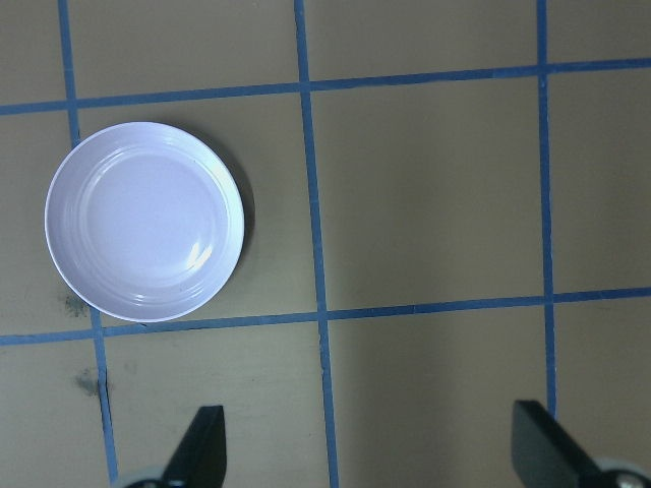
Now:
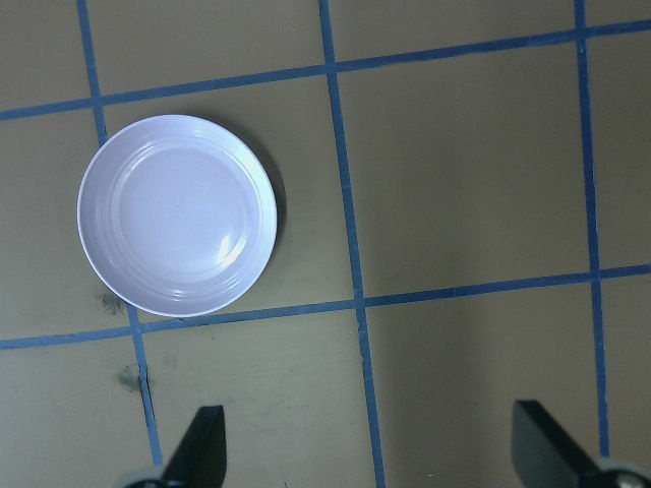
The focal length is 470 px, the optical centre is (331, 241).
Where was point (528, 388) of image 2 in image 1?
[484, 405]
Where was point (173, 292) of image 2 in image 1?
[137, 297]
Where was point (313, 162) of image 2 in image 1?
[283, 176]
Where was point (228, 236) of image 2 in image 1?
[196, 244]
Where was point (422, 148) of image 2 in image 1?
[389, 169]
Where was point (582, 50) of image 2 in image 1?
[543, 84]
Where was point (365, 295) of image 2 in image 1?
[328, 308]
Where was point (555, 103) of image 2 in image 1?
[517, 133]
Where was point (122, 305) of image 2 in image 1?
[85, 308]
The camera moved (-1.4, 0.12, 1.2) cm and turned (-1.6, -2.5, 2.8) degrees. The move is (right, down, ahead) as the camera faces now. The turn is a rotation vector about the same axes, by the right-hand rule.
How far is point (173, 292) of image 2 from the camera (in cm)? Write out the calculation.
Same point in image 1: (137, 297)
Lens distortion: small
Without the rotation = (137, 297) rotated by (1.6, 2.5, -2.8) degrees = (164, 292)
Shift in x = 164 - 173 = -9 px, too small to triangulate
Depth ≈ 49.1 cm
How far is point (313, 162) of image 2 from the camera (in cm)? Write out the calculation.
Same point in image 1: (283, 176)
Lens distortion: small
Without the rotation = (283, 176) rotated by (1.6, 2.5, -2.8) degrees = (300, 165)
Shift in x = 300 - 313 = -13 px
Pixels from centre = 300 - 331 = -31 px
Depth = (focal length × move right - pixels from centre × move ahead) / shift = (470 × (-1.4) - (-31) × 1.2) / (-13) = (-658 - (-37.2)) / (-13) = -620.8 / (-13) = 47.8 cm
